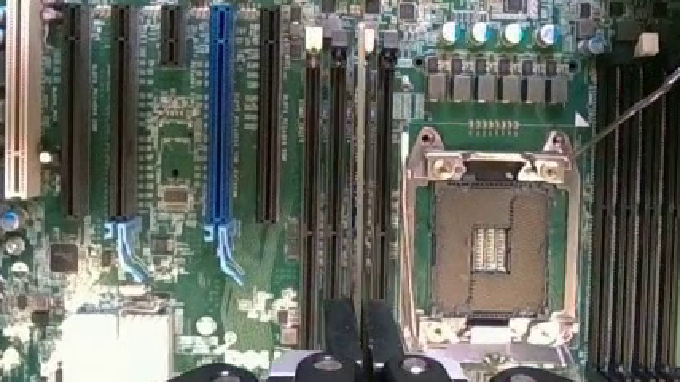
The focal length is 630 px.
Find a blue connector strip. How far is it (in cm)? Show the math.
Pixel: (223, 15)
Opposite edges: (216, 5), (224, 274)
Span in the image = √((224 − 216)² + (274 − 5)²) = 269 px
Physical span ≈ 10.9 cm
Distance from the camera = focal length × physical span / span in the image = 630 × 10.9 / 269 = 25.5 cm
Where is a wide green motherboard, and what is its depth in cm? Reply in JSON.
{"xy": [309, 105], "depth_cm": 26.3}
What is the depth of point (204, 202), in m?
0.264
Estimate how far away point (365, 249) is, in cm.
26.5
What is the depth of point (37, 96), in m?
0.257
